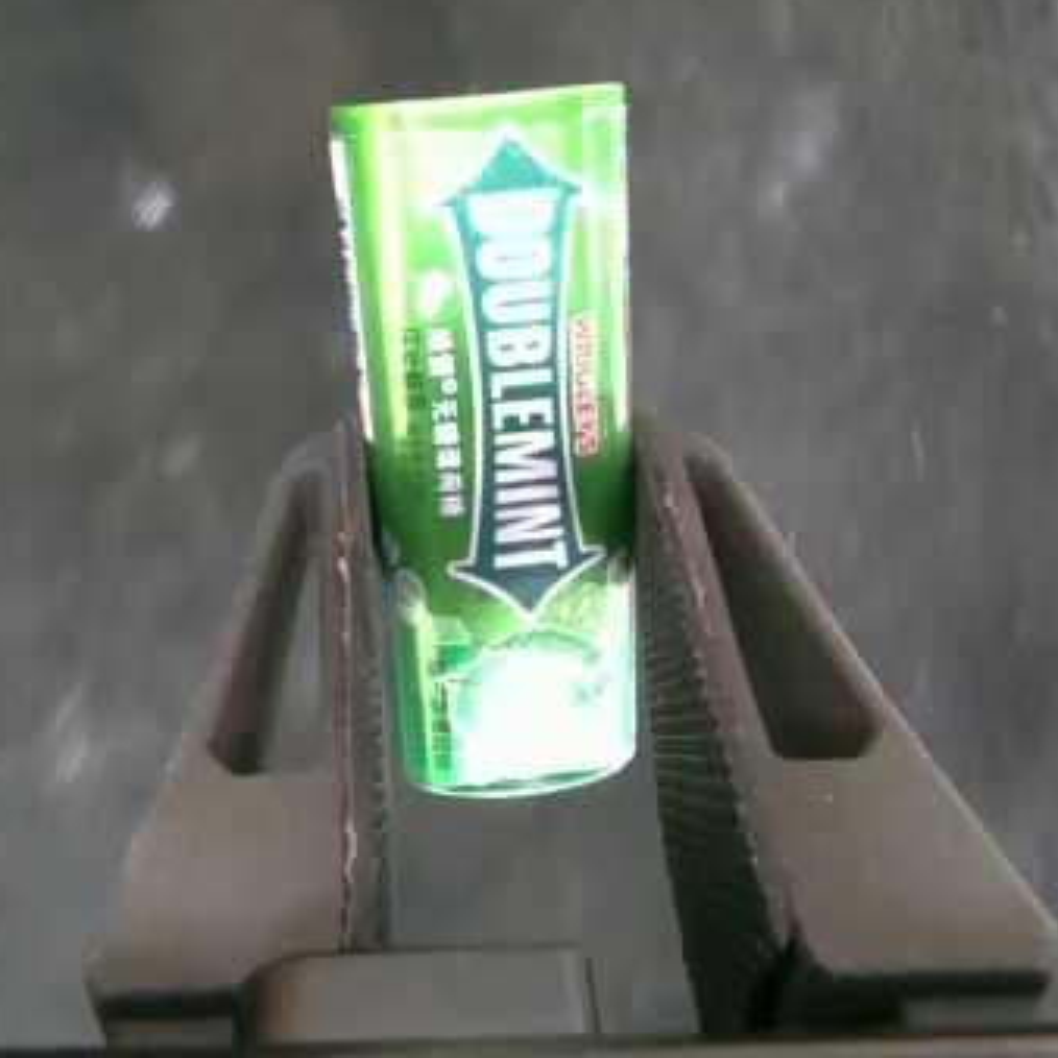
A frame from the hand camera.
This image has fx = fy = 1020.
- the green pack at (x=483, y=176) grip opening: 2.8 cm
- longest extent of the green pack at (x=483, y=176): 7.8 cm
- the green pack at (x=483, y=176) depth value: 9.7 cm
